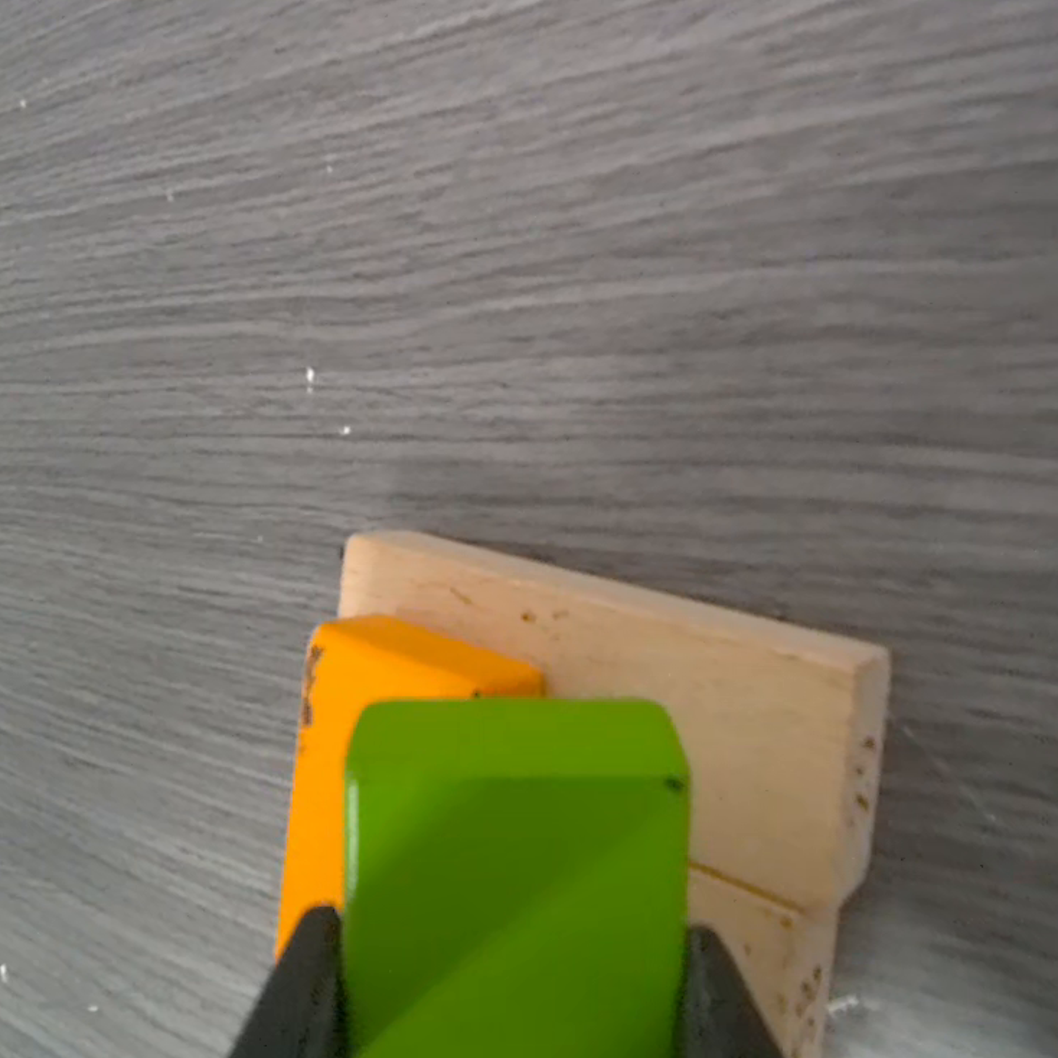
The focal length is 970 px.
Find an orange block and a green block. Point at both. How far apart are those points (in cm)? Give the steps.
Orange block: at (372, 659), depth ≈ 11.7 cm
Green block: at (516, 803), depth ≈ 8.0 cm
Offset across the image ≈ 1.8 cm
Depth offset = 11.7 - 8.0 = 3.7 cm
Total distance = √(offset across the image² + depth offset²) = √(1.8² + 3.7²) = 4.1 cm
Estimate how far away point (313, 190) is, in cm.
16.5
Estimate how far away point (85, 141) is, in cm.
20.8
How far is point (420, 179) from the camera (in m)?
0.151
